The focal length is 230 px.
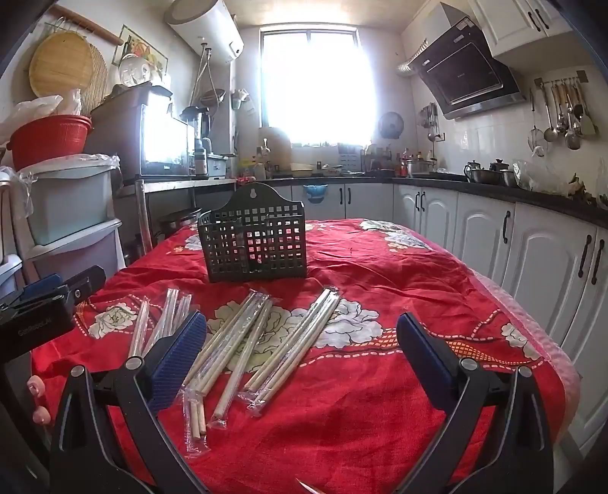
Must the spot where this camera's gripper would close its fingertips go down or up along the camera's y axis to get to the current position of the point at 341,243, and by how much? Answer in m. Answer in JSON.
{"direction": "up", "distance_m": 0.052}

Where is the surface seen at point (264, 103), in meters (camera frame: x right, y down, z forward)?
(-0.397, -1.553, 2.100)

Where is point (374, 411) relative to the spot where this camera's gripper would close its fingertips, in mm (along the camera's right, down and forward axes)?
(53, 85, 10)

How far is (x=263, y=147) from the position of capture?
72.50 inches

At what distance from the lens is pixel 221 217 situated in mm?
422

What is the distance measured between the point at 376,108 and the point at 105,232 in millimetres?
2501

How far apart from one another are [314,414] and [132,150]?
2.740ft

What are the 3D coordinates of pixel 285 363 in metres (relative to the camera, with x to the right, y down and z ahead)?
(-0.015, 0.105, 0.199)

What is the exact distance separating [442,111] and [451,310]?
1985 mm

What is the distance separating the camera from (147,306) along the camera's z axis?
0.302 m

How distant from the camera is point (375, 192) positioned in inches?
69.02

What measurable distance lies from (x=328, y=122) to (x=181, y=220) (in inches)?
73.79

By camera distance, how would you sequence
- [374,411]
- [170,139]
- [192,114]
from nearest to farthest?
1. [374,411]
2. [170,139]
3. [192,114]

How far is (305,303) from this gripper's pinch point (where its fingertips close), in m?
0.190

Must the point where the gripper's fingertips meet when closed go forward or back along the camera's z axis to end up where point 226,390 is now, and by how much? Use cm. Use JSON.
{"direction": "forward", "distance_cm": 3.7}

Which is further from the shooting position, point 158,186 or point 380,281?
point 158,186

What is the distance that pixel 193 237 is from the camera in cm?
66.6

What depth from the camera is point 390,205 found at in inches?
70.25

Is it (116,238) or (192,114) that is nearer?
(116,238)

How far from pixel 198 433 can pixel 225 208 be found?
1.229ft

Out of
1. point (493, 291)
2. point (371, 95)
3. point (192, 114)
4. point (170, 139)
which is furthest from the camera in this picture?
point (371, 95)

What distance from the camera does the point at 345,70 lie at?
197.5cm

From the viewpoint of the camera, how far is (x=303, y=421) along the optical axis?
13.6 centimetres

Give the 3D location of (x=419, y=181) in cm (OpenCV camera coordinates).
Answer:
(75.1, -43.6, 131.8)

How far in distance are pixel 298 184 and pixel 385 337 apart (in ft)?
5.288

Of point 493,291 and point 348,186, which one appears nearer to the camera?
point 493,291

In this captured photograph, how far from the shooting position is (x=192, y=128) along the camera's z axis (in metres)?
0.952
